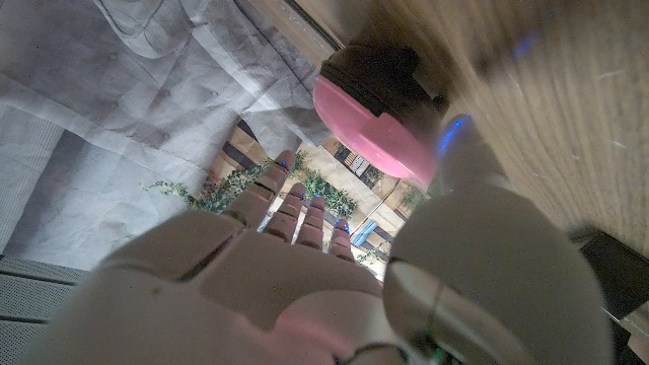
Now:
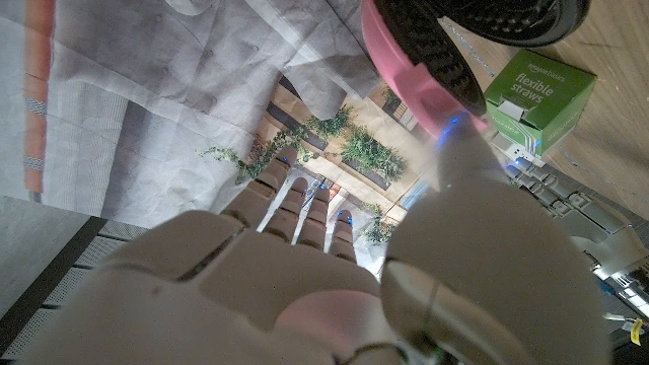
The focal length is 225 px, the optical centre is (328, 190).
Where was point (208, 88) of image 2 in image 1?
[161, 125]
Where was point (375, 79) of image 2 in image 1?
[327, 131]
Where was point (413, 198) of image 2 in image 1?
[362, 235]
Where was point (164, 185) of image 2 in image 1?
[96, 218]
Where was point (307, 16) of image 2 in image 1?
[267, 72]
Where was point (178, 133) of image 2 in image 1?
[121, 165]
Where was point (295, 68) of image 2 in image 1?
[254, 114]
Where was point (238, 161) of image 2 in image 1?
[188, 196]
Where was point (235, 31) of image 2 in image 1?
[195, 77]
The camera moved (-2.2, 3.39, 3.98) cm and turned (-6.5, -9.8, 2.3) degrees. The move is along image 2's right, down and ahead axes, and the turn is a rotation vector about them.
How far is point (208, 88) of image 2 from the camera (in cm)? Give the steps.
Match in image 1: (161, 125)
Lens distortion: small, but non-square pixels can throw off triangulation
Estimated depth ≈ 56.4 cm
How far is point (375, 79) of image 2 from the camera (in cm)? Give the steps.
Match in image 1: (327, 131)
Lens distortion: small, but non-square pixels can throw off triangulation
Estimated depth ≈ 60.2 cm
